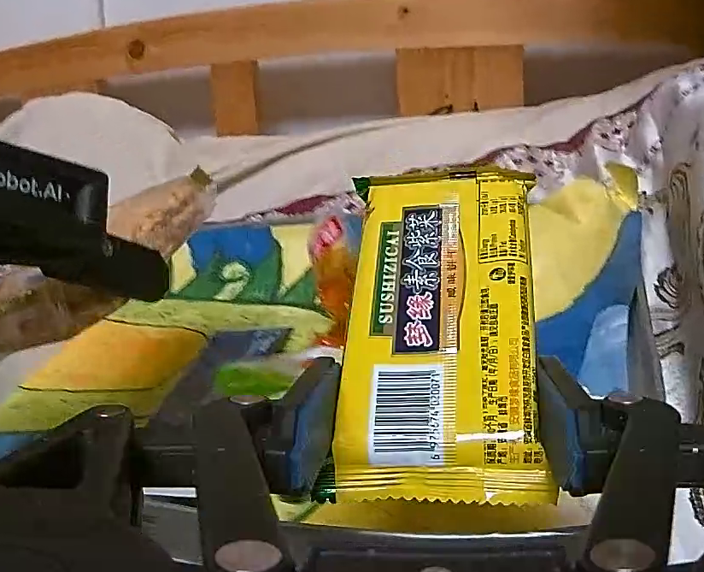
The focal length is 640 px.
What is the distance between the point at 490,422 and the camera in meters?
0.132

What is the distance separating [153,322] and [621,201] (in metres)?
0.298

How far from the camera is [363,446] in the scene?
0.444 feet

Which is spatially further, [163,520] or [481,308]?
[163,520]

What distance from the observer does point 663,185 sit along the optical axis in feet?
1.091

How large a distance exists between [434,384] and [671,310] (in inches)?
6.25

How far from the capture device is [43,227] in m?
0.138

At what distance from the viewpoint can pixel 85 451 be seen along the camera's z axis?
0.082m

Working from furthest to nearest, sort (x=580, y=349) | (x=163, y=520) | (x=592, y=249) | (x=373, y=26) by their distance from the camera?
(x=373, y=26), (x=592, y=249), (x=580, y=349), (x=163, y=520)

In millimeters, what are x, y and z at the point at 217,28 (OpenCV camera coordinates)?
(-140, -251, 592)

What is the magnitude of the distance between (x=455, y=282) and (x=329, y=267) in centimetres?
13.5

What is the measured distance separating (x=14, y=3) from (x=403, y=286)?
2.569 ft

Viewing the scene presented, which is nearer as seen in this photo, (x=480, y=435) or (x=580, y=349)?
(x=480, y=435)

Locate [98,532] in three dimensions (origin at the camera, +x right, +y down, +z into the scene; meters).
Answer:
(-0.028, 0.027, 0.061)

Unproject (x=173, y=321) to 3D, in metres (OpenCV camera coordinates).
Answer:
(-0.115, 0.024, 0.403)

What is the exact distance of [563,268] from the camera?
1.085 feet

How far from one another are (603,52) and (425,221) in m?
0.460

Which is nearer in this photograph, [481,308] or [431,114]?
[481,308]

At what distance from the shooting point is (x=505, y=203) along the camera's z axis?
0.564ft

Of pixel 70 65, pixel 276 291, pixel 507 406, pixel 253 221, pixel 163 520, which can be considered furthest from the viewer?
pixel 70 65

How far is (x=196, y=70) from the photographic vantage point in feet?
2.019

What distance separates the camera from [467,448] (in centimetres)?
13.0

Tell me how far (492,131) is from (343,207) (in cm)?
13.6
